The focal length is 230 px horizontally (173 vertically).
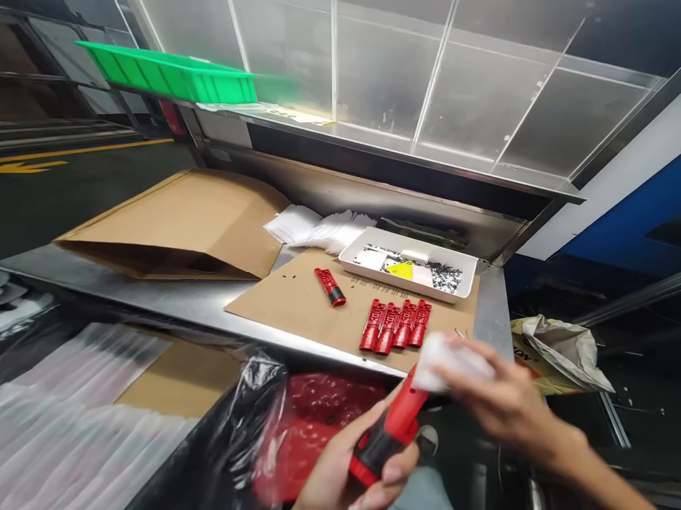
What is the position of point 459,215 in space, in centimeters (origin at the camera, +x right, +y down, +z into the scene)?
(43.1, -19.7, 76.3)

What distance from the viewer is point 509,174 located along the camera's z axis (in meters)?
0.53

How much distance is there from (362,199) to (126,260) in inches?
24.47

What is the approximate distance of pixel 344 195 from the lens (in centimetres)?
81.5

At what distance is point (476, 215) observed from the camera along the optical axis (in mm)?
772

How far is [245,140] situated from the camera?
0.77 metres

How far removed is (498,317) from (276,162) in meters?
0.94

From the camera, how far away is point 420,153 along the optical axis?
20.95 inches

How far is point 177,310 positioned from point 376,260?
1.571 feet

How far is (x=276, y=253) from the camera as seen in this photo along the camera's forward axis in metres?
0.74

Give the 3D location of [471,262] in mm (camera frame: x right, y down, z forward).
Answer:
(429, 33, 680)

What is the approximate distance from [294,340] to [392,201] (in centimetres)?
61.8

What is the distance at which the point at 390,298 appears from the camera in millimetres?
608

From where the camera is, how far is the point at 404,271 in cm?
66.7

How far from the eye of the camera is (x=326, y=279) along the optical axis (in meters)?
0.67

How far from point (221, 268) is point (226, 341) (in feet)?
0.81

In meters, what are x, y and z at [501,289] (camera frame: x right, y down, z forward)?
(0.511, 0.148, 0.635)
